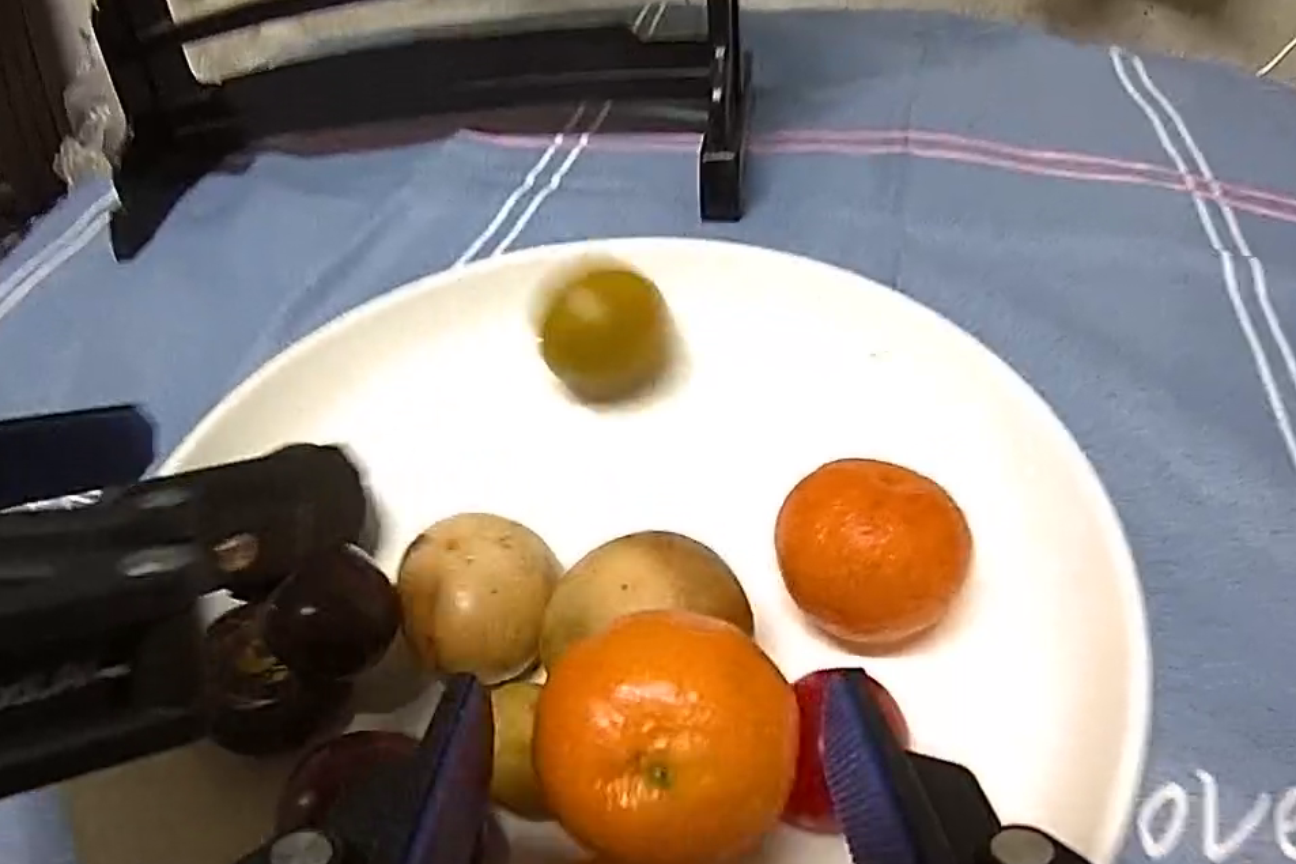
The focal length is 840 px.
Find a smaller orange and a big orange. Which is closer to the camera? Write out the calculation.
Smaller orange: at (873, 553), depth ≈ 17.0 cm
Big orange: at (664, 740), depth ≈ 12.4 cm
Depths: 12.4 < 17.0
Closer to the camera: big orange
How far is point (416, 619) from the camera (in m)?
0.18
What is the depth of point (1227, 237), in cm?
28.0
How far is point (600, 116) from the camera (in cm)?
42.3
